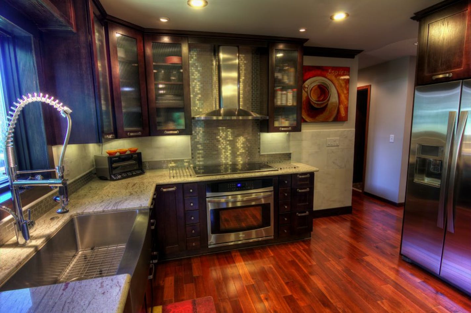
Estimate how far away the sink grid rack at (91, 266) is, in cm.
134.6
